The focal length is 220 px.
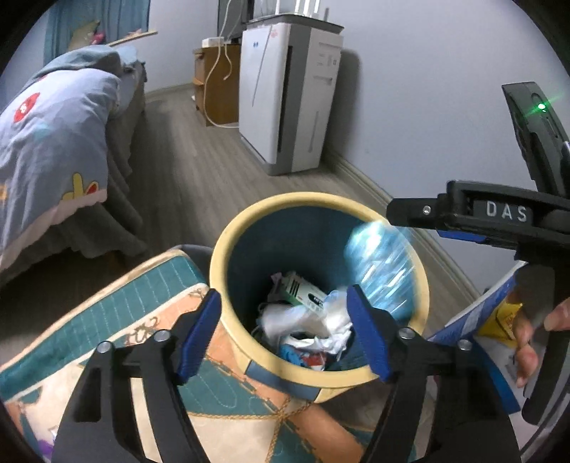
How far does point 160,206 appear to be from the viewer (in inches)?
25.13

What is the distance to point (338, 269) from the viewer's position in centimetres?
39.5

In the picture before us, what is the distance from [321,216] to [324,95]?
1.823 ft

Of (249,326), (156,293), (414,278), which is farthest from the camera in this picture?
(249,326)

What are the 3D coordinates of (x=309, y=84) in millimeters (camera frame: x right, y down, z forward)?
(79, -486, 585)

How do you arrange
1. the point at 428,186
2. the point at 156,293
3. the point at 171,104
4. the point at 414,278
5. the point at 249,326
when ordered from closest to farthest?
the point at 156,293
the point at 414,278
the point at 249,326
the point at 428,186
the point at 171,104

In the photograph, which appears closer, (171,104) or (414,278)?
(414,278)

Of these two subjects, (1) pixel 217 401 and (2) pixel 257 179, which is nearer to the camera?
(1) pixel 217 401

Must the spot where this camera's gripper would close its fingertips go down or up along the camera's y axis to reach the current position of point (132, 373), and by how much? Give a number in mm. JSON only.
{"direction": "down", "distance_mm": 17}

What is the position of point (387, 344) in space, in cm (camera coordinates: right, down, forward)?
(3.8, 4.1, 6.8)

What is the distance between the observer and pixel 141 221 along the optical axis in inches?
18.12

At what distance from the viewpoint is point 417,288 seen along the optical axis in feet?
0.744

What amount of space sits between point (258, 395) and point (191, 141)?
1.131 m

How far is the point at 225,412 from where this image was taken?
14.7cm

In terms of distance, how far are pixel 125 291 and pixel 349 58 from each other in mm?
893

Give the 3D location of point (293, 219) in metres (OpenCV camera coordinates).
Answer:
(0.011, -0.023, 0.323)

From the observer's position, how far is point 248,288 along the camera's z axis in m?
0.340

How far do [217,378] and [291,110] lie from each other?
0.720 metres

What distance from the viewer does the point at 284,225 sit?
32.5 centimetres

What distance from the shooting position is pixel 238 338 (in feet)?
0.560

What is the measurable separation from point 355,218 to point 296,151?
1.787 ft

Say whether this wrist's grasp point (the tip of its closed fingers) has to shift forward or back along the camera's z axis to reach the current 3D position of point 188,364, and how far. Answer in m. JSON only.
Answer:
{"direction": "back", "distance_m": 0.065}

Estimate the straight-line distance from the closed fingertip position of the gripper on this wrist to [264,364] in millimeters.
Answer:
78

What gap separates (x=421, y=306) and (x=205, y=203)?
64.8cm

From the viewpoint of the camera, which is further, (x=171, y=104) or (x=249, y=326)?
(x=171, y=104)

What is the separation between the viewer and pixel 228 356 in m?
0.183

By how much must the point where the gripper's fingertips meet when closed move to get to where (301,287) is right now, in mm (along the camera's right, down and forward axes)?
(31, 62, 270)
